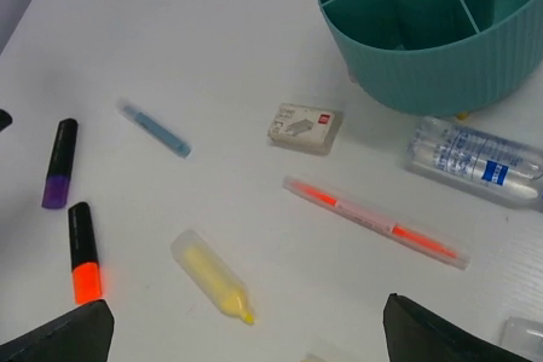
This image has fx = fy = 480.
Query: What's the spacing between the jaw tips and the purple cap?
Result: 41.1 cm
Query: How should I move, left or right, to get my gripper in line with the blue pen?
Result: Left
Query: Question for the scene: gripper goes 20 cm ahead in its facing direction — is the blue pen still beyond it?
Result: Yes
